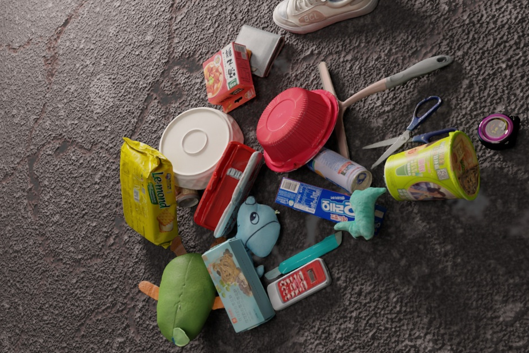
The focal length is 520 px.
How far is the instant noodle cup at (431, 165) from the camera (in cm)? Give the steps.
Edge pixels: (384, 165), (479, 165)
Actual span: about 15.5 cm
Span in pixels = 479 - 384 = 95 px
Depth = focal length * actual span / span in pixels = 520 * 15.5 / 95 = 84.8 cm
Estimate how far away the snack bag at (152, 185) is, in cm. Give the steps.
Edge pixels: (144, 143), (152, 243)
Actual span: about 23.4 cm
Span in pixels = sqrt((152 - 144)^2 + (243 - 143)^2) = 100 px
Depth = focal length * actual span / span in pixels = 520 * 23.4 / 100 = 121.7 cm
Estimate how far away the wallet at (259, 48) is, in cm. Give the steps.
Edge pixels: (273, 33), (254, 74)
Actual span: about 10.5 cm
Span in pixels = sqrt((273 - 254)^2 + (74 - 33)^2) = 45 px
Depth = focal length * actual span / span in pixels = 520 * 10.5 / 45 = 121.3 cm
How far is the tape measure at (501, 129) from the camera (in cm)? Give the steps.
Edge pixels: (477, 131), (518, 131)
Actual span: about 6.5 cm
Span in pixels = 518 - 477 = 41 px
Depth = focal length * actual span / span in pixels = 520 * 6.5 / 41 = 82.4 cm
